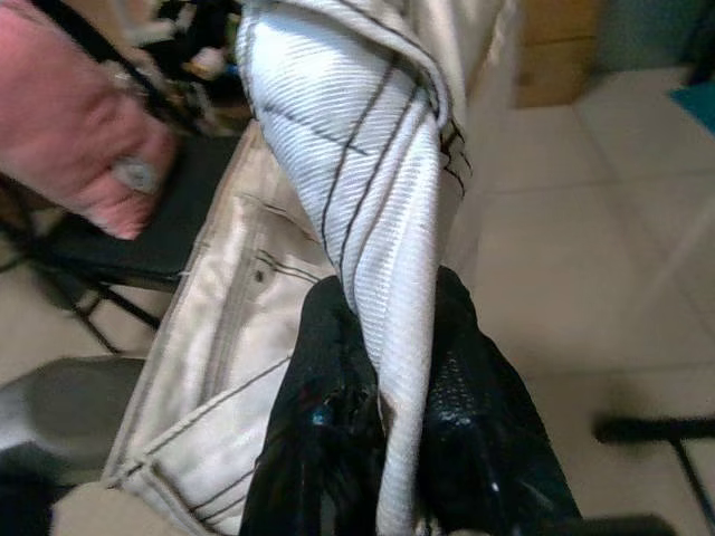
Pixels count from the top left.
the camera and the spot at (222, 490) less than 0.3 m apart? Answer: yes
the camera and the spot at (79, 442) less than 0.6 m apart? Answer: yes
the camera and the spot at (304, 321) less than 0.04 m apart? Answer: no
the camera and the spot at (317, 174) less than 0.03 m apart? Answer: no
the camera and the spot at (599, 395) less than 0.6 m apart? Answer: no
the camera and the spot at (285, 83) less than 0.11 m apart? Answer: yes
